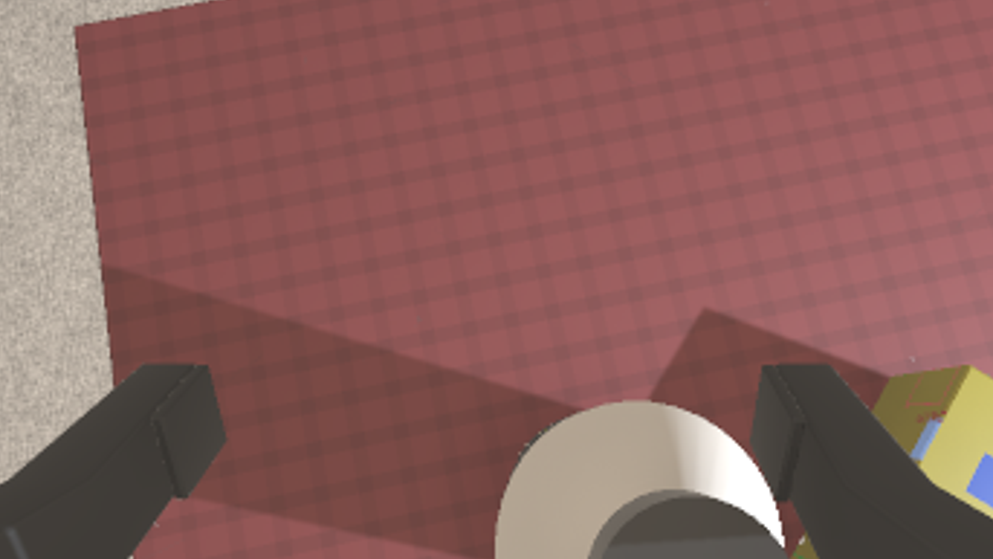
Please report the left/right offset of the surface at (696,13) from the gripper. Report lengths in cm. right: 7.6 cm
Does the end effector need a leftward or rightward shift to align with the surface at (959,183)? right
